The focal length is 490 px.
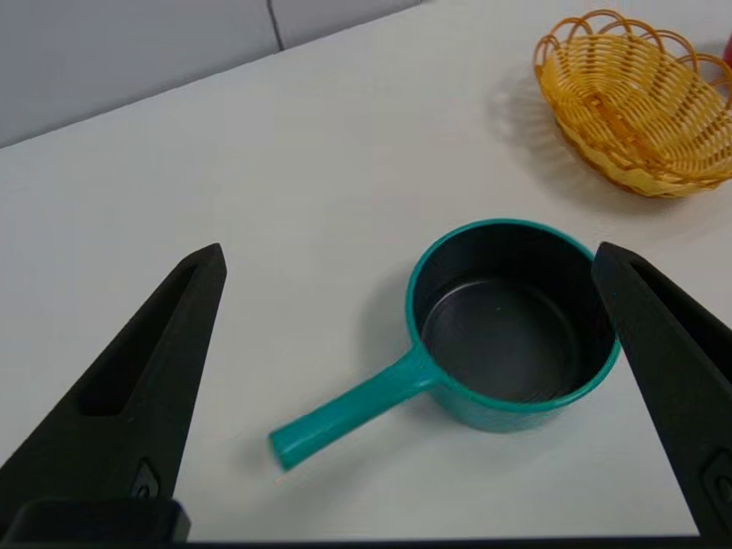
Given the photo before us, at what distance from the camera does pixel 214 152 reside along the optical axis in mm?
432

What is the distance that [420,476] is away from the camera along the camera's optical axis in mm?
275

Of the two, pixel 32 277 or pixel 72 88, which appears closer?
pixel 32 277

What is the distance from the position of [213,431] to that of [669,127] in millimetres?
395

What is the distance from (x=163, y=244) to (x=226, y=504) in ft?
0.662

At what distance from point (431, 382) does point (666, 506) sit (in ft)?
0.481

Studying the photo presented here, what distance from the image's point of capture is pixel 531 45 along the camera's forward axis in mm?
467

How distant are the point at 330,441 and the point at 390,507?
77 millimetres

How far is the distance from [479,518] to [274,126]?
13.82 inches

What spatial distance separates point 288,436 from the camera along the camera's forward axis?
0.705 feet

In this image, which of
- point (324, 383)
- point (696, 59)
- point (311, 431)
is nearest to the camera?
point (311, 431)

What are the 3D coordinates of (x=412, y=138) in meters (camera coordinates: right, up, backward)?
(0.039, 0.115, -0.417)

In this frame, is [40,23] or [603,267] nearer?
[603,267]

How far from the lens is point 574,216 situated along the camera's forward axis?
358 millimetres

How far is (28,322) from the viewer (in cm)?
35.9

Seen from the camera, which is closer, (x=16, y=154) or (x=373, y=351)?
(x=373, y=351)

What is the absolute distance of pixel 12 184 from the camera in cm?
43.8

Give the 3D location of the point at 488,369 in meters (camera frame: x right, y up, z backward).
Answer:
(0.075, -0.058, -0.298)

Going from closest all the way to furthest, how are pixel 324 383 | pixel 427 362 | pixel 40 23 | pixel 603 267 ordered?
pixel 603 267 < pixel 427 362 < pixel 324 383 < pixel 40 23

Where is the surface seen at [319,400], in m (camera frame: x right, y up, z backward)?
(-0.028, -0.078, -0.305)

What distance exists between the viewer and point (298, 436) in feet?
0.707

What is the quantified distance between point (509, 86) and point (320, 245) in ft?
0.756

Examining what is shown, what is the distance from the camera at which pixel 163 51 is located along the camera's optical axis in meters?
0.457
